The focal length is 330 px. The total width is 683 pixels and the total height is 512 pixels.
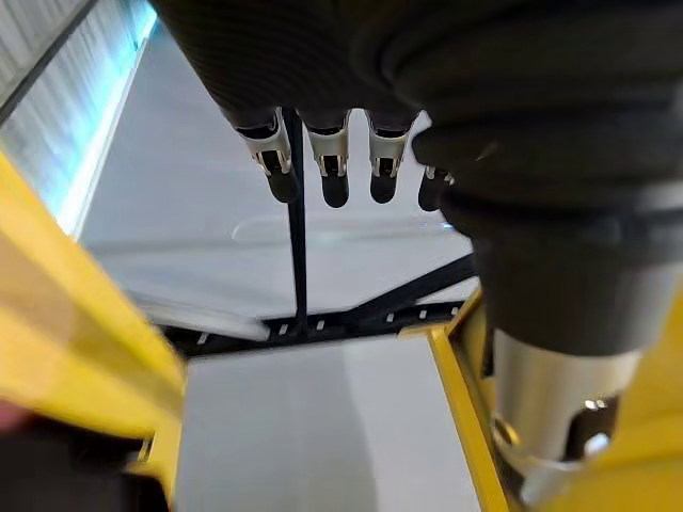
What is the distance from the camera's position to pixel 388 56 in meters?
0.061

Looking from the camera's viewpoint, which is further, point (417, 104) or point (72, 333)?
point (72, 333)

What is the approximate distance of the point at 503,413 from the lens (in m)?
0.087

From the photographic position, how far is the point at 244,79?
8.5 centimetres

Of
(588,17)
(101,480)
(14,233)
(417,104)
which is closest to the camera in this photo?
(588,17)

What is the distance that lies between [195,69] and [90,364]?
197 millimetres

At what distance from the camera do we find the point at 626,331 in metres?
0.061

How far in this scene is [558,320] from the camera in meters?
0.061

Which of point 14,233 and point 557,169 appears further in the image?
point 14,233

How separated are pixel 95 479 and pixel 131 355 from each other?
3.07 inches

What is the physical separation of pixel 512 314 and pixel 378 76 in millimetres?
56

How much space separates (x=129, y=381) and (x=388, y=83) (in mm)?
263

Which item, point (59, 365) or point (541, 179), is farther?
point (59, 365)

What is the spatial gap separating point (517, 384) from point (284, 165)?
0.463 feet

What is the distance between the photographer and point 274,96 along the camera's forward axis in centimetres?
8.9

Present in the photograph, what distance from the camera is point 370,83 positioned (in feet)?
0.246

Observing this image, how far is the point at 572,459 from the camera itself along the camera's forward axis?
3.14 inches

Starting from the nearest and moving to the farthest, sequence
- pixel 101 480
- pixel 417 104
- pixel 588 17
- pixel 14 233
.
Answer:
pixel 588 17, pixel 417 104, pixel 14 233, pixel 101 480

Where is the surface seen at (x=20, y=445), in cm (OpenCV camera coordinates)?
(-16.5, 8.6, 16.6)

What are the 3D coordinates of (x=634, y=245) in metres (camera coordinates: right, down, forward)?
(0.044, -0.005, 0.052)

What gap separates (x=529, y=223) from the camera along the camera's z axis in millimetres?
56

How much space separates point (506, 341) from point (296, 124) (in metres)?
0.168

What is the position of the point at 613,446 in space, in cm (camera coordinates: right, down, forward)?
(15.0, 9.7, 18.9)
